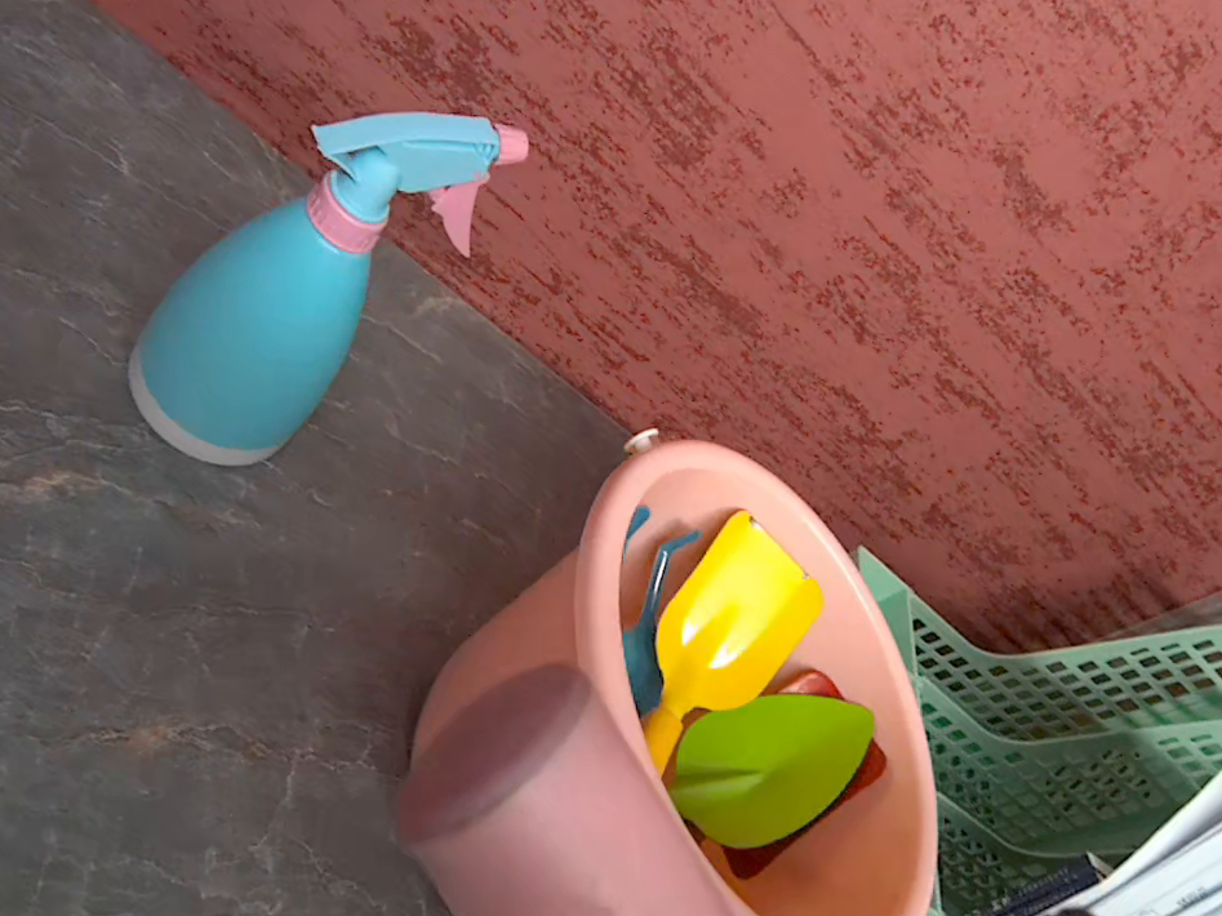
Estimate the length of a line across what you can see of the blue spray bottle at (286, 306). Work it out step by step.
Real size ≈ 20.2 cm
Endpoints: (167, 440), (458, 116)
Size in pixels = √((458 - 167)² + (440 - 116)²) = 435 px
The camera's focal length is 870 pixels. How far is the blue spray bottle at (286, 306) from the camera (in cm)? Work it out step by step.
Distance = focal length × real size / size in pixels = 870 × 20.2 / 435 = 40.4 cm
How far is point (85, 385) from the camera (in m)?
0.409
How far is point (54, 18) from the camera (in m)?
0.488
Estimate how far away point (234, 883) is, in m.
0.359
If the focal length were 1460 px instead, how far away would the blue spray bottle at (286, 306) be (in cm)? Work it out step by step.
Distance = focal length × real size / size in pixels = 1460 × 20.2 / 435 = 67.8 cm
